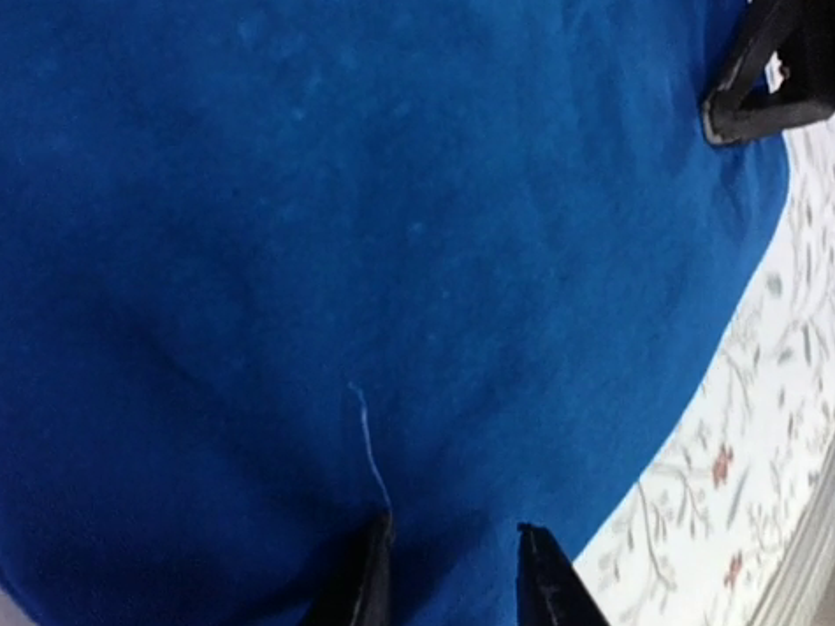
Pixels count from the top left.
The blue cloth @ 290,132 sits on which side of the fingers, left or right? left
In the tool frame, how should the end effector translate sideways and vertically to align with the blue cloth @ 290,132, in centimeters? left by 2.4, then up by 6.6
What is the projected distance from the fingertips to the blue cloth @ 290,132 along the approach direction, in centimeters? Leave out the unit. 2.2
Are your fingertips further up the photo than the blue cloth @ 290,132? no
